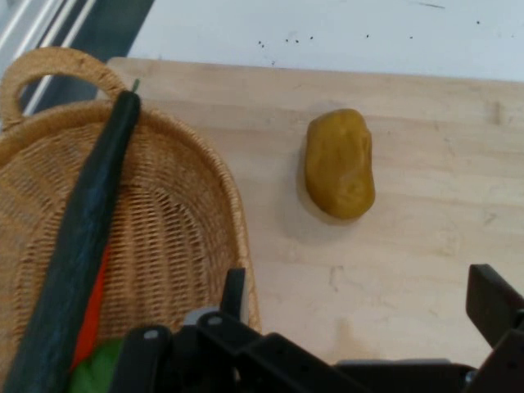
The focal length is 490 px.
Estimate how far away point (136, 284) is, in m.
0.420
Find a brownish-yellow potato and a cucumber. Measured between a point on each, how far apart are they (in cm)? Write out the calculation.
Brownish-yellow potato: at (339, 175), depth ≈ 38.4 cm
Cucumber: at (38, 370), depth ≈ 32.9 cm
Gap in the image plane ≈ 24.5 cm
Depth gap = 38.4 − 32.9 = 5.5 cm
Distance = √(gap in the image plane² + depth gap²) = √(24.5² + 5.5²) = 25.1 cm
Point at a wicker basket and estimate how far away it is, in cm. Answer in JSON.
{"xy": [178, 233], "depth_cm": 43.3}
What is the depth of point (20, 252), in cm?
44.9
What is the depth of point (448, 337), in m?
0.379
